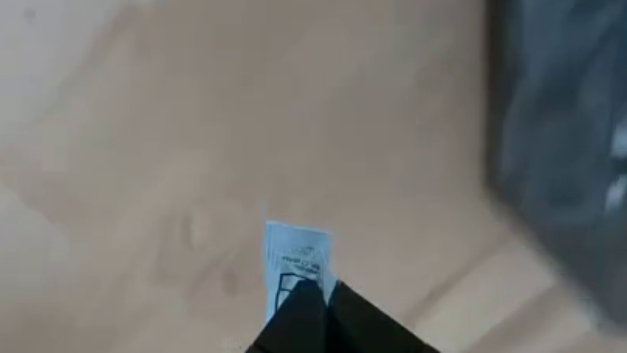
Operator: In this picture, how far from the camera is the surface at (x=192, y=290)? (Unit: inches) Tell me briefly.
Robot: 8.9 inches.
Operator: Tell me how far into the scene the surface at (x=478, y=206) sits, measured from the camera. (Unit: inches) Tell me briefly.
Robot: About 9.4 inches from the camera.
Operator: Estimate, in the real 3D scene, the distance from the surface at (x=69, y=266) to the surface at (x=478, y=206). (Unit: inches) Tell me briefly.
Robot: roughly 7.4 inches
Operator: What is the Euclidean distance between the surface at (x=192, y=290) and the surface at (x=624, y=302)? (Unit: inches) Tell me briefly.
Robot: About 9.1 inches apart.
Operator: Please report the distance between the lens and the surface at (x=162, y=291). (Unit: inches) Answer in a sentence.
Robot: It's 8.8 inches away.
